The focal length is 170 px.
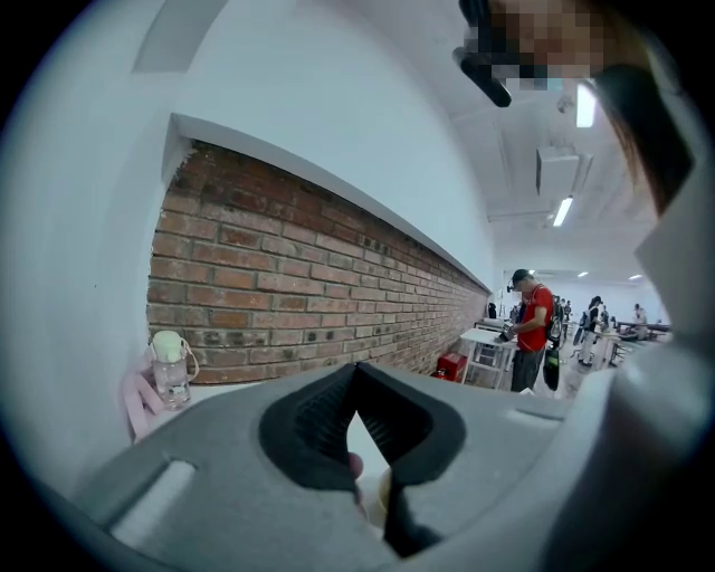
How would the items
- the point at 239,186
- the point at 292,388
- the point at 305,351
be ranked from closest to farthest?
the point at 292,388
the point at 239,186
the point at 305,351

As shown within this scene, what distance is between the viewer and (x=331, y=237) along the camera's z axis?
61.7 cm

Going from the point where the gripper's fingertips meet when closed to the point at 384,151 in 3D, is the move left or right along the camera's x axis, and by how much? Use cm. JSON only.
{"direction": "right", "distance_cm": 10.5}

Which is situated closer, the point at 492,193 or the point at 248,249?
the point at 248,249

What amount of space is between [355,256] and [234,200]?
48.3 cm

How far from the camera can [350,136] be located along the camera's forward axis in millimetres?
453

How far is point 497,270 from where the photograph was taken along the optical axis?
3853 millimetres

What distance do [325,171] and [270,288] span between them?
0.380 meters

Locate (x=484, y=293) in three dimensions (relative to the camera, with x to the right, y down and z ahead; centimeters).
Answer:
(293.0, 22.6, 332.9)

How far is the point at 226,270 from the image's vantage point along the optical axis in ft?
1.295

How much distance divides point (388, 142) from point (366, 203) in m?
0.311

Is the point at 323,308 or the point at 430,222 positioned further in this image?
the point at 430,222

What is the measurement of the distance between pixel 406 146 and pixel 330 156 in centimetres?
50.8

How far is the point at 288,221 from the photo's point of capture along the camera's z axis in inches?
19.92

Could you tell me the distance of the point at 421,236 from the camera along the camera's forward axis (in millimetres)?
837

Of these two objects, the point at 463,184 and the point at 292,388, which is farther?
the point at 463,184

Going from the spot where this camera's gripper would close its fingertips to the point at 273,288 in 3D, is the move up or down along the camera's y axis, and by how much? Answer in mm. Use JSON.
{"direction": "up", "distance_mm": 37}

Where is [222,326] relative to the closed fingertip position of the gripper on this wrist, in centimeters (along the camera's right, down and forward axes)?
(-38.1, 6.8, 28.2)

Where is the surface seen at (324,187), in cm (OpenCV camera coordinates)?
(-10.5, -31.9, 50.9)

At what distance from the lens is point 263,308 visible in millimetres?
469

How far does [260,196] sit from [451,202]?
1.267 metres

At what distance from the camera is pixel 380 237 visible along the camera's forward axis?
80.2 centimetres

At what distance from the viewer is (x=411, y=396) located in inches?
2.64

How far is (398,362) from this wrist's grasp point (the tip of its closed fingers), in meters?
1.014

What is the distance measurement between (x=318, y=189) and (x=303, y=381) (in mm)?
635

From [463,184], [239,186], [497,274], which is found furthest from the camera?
[497,274]

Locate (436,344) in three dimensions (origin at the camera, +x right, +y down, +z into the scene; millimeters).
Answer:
(725, 558, 1401)
